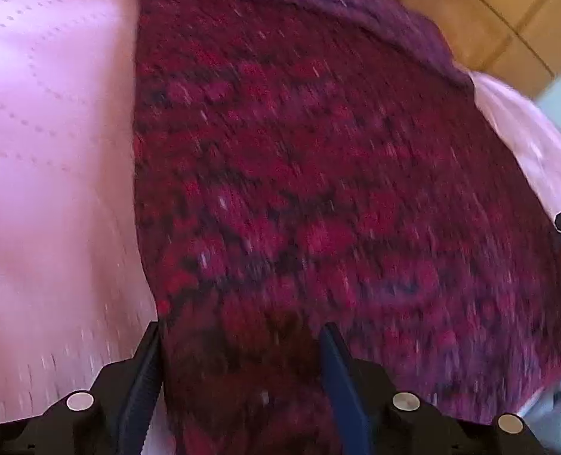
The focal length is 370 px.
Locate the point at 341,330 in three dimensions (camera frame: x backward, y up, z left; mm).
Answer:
(-138, -39, -24)

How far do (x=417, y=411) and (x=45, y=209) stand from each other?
0.139 metres

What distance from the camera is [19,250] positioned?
0.347 feet

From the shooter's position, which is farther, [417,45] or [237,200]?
[417,45]

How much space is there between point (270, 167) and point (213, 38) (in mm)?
114

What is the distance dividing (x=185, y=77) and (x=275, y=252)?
0.112m

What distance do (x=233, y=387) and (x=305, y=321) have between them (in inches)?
1.47

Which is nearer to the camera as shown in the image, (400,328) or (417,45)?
(400,328)

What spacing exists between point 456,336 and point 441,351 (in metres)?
0.015

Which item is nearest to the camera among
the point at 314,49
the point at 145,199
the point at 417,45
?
the point at 145,199

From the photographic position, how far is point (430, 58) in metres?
0.383

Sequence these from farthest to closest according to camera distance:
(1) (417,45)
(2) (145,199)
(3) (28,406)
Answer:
1. (1) (417,45)
2. (2) (145,199)
3. (3) (28,406)

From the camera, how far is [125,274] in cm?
12.2

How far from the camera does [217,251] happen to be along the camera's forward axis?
0.131m

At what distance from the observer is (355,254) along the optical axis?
160 millimetres

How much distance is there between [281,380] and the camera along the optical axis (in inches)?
4.54

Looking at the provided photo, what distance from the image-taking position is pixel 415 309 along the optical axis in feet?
0.523

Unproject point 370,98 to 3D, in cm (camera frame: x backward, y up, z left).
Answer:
(-25.7, 9.5, -6.8)

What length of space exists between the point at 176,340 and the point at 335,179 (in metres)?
0.114

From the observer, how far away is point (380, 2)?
35.7cm

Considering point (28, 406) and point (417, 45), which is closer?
point (28, 406)

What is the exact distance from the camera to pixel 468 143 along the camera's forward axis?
1.019 ft

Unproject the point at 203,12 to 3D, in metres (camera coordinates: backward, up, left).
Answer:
(-0.234, 0.159, 0.052)
